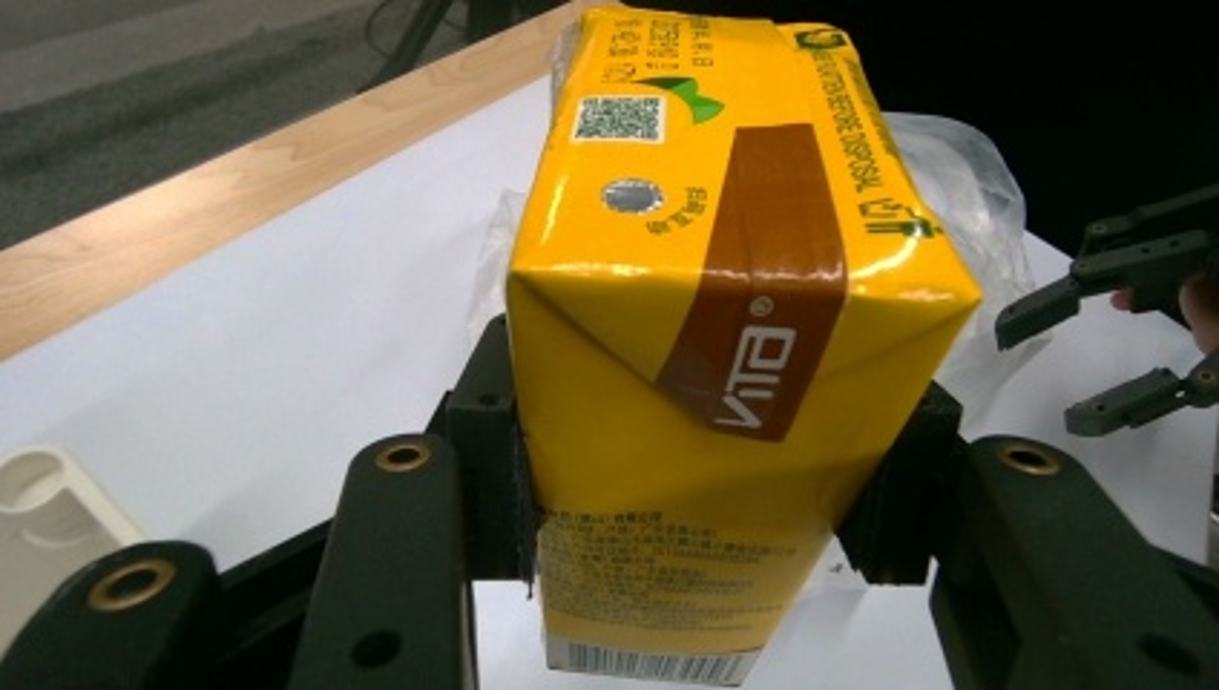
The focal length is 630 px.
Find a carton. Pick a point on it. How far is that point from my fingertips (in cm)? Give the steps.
Where the fingertips would meet: pixel (665, 356), depth ≈ 11.2 cm
Carton: pixel (743, 291), depth ≈ 5.9 cm
Forward = object depth - fingertip depth = 5.9 - 11.2 = -5.3 cm
Right of the fingertips ≈ 0.3 cm
Down from the fingertips ≈ -0.7 cm
Distance = √(forward² + right² + down²) = √((-5.3)² + 0.3² + (-0.7)²) = 5.4 cm
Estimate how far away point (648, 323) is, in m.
0.062
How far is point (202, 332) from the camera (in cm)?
28.9
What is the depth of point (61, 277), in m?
0.310
